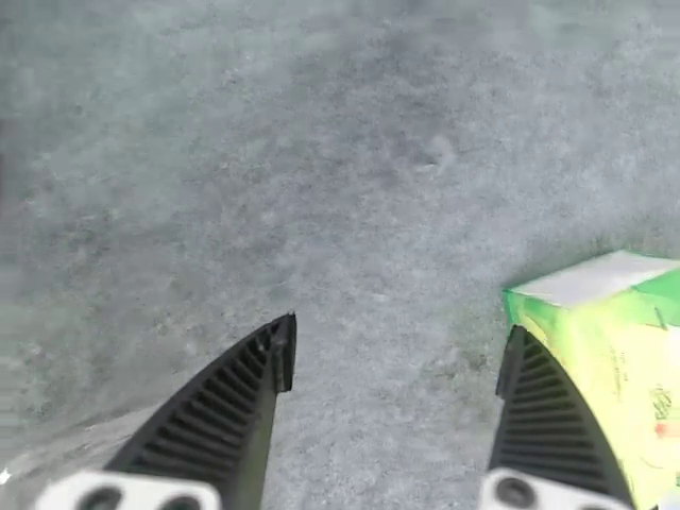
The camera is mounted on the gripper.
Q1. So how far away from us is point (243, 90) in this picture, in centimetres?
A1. Point (243, 90) is at a depth of 25.2 centimetres.

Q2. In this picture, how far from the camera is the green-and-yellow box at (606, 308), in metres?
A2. The green-and-yellow box at (606, 308) lies at roughly 0.251 metres from the camera.

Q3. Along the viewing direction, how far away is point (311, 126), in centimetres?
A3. Point (311, 126) has a depth from the camera of 26.3 centimetres.

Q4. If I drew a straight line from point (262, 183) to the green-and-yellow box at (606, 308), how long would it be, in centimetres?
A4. The green-and-yellow box at (606, 308) lies at a distance from point (262, 183) of about 19.3 centimetres.

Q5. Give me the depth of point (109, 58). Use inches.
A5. The z-distance from the camera to point (109, 58) is 9.4 inches.

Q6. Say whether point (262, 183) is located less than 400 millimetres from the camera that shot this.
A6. Yes.

